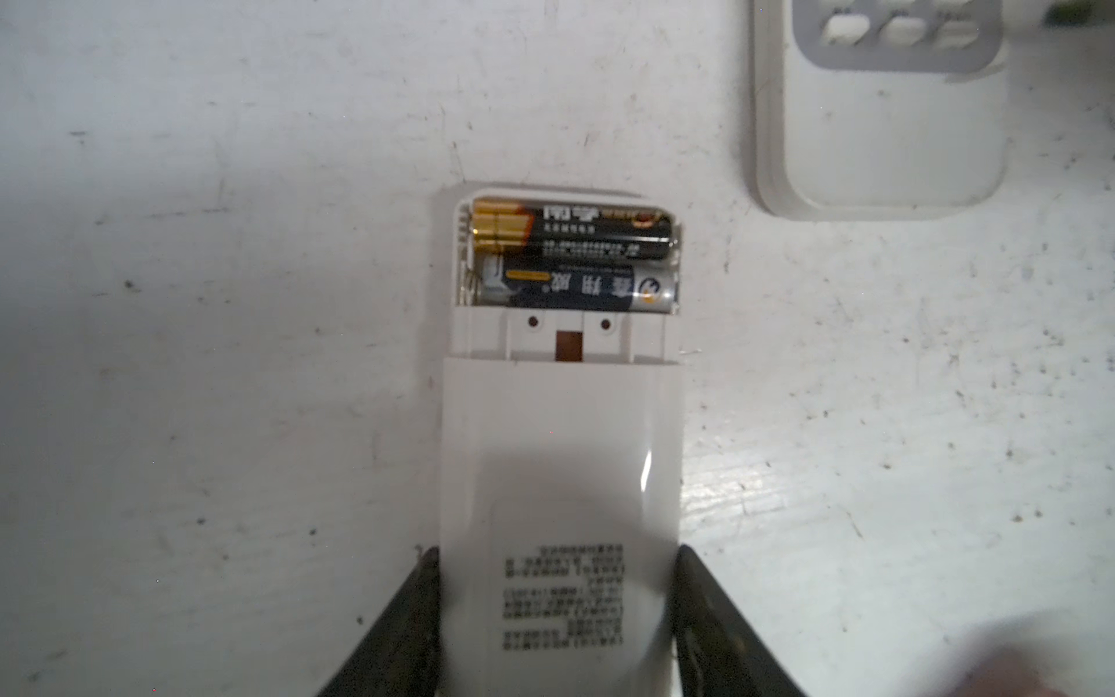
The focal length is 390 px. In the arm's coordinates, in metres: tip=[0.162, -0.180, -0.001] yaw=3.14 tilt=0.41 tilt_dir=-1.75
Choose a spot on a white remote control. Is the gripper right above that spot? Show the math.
White remote control: at (880, 78)
Where the gripper would land: (552, 566)
Gap right in the picture ~ 0.072 m
Gap up in the picture ~ 0.105 m
Picture right, in the arm's axes = (cos(yaw), sin(yaw)) = (cos(3.14), sin(3.14)) = (-1.000, 0.002)
Picture up, in the arm's axes = (-sin(yaw), cos(yaw)) = (-0.002, -1.000)
Move = gap right * picture right + gap up * picture up = 0.072 * (-1.000, 0.002) + 0.105 * (-0.002, -1.000) = (-0.072, -0.105) m
Goal = tip + move = (0.162, -0.180) + (-0.072, -0.105) = (0.090, -0.285) m
Distance to move = sqrt((-0.072)**2 + (-0.105)**2) = 0.127 m
Lined up (within 0.02 m)? 0.127 >= 0.02, so no
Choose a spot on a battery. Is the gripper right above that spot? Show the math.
Battery: at (540, 228)
Where the gripper would land: (552, 566)
Gap right in the picture ~ -0.003 m
Gap up in the picture ~ 0.074 m
Picture right, in the arm's axes = (cos(yaw), sin(yaw)) = (cos(3.14), sin(3.14)) = (-1.000, 0.002)
Picture up, in the arm's axes = (-sin(yaw), cos(yaw)) = (-0.002, -1.000)
Move = gap right * picture right + gap up * picture up = -0.003 * (-1.000, 0.002) + 0.074 * (-0.002, -1.000) = (0.003, -0.074) m
Goal = tip + move = (0.162, -0.180) + (0.003, -0.074) = (0.165, -0.254) m
Distance to move = sqrt(0.003**2 + (-0.074)**2) = 0.074 m
Lined up (within 0.02 m)? 0.074 >= 0.02, so no
